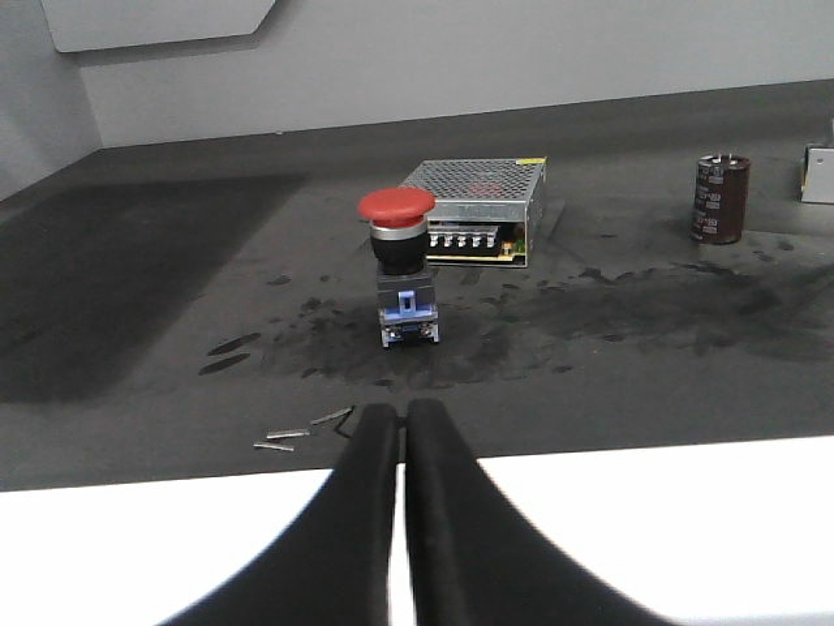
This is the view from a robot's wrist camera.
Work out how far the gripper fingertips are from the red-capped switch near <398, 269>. Approximately 0.204m.
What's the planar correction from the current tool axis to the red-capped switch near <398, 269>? 0.001m to the right; 0.039m down.
